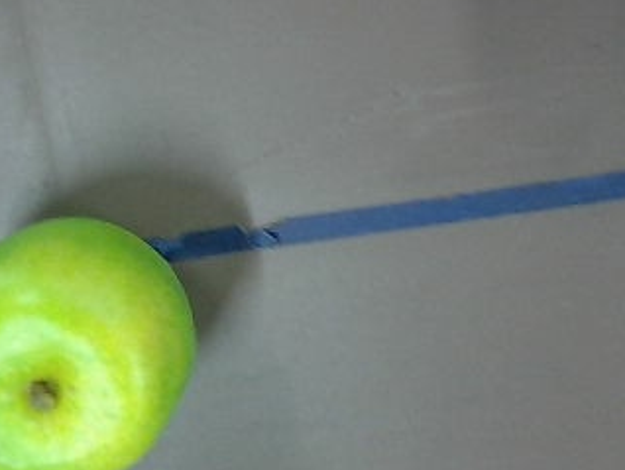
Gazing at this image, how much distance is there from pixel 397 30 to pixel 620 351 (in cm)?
13.8

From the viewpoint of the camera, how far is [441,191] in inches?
12.18

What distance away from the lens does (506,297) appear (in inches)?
12.61

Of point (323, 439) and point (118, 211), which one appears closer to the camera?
point (118, 211)

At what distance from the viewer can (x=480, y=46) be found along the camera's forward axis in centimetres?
29.3

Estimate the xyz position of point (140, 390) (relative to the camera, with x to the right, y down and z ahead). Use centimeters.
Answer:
(-4.9, 4.4, 26.8)

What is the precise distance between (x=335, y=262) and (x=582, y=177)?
8.9 centimetres

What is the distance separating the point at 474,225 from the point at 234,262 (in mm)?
84

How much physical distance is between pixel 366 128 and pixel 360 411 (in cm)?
10.5

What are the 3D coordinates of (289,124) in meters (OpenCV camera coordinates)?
(-0.008, -0.037, 0.304)

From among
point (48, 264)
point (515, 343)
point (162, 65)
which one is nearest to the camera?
point (48, 264)

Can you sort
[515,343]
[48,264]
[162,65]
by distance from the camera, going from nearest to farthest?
[48,264]
[162,65]
[515,343]

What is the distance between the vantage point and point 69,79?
0.30m

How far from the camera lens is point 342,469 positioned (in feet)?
1.13

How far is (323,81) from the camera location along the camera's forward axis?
0.30 metres

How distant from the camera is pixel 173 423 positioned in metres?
0.34

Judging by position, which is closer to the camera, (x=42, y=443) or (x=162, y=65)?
(x=42, y=443)

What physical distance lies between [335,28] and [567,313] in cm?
12.8

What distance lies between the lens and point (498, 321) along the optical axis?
1.061 feet

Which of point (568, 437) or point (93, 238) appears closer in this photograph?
point (93, 238)

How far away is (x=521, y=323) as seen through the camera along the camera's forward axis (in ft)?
1.06

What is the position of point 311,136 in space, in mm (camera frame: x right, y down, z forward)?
(0, -33, 305)

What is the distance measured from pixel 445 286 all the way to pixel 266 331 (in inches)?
2.57
